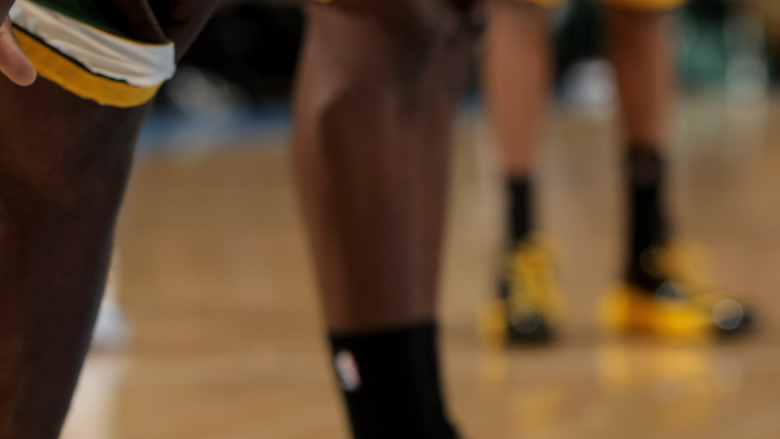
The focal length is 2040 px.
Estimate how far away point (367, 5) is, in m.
2.215
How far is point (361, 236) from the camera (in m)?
2.199
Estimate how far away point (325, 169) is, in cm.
225.1
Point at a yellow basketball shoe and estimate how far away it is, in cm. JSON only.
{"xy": [674, 299], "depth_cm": 349.9}
